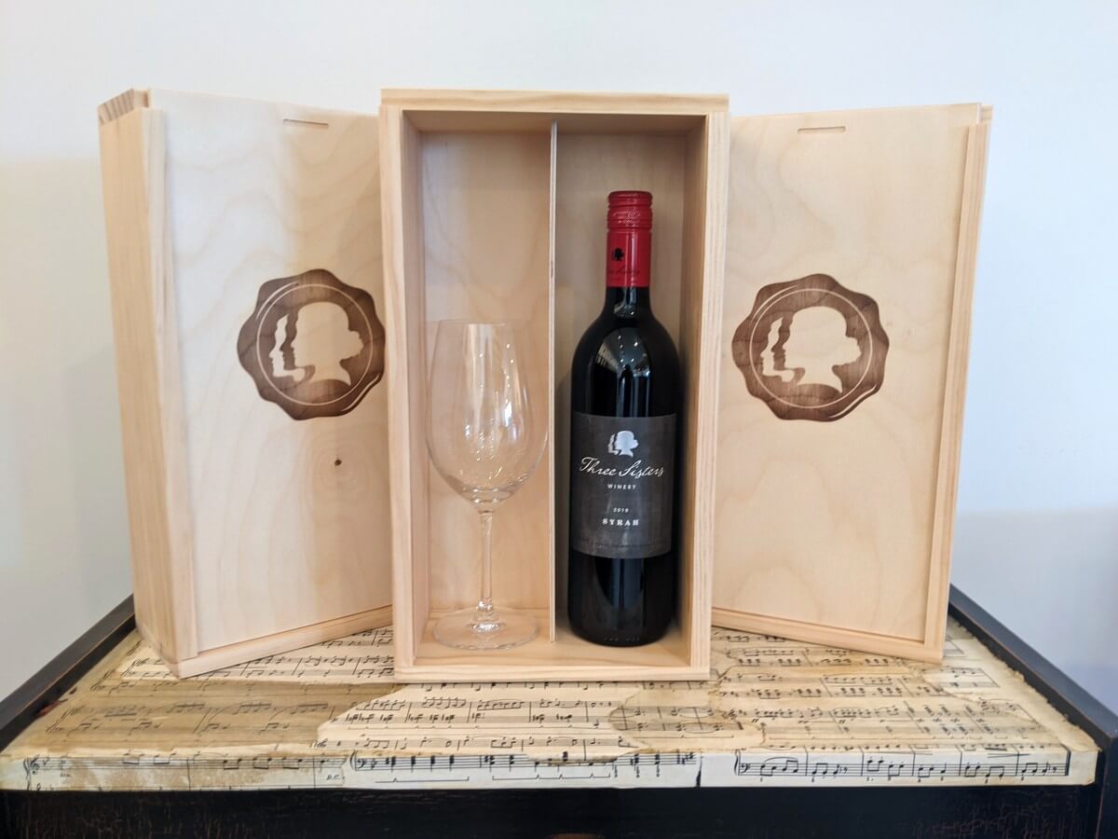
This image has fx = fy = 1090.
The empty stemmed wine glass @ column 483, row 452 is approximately 7.3 centimeters in width.
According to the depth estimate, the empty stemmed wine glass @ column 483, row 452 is 73.0 centimeters from the camera.
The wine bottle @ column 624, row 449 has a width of 6.9 centimeters.
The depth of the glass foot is 76.8 centimeters.
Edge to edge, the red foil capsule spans 2.9 centimeters.
